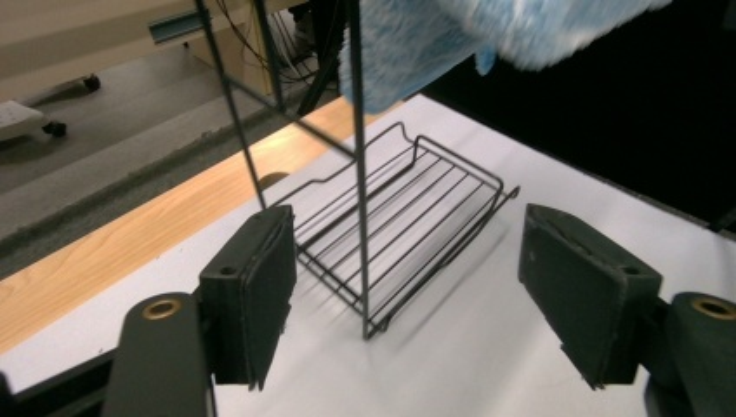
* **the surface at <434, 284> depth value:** 341 millimeters.
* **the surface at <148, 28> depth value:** 1199 millimeters.
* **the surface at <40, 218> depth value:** 1180 millimeters.
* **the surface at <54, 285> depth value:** 350 millimeters.
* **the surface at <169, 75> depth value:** 1770 millimeters.
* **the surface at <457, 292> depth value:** 335 millimeters.
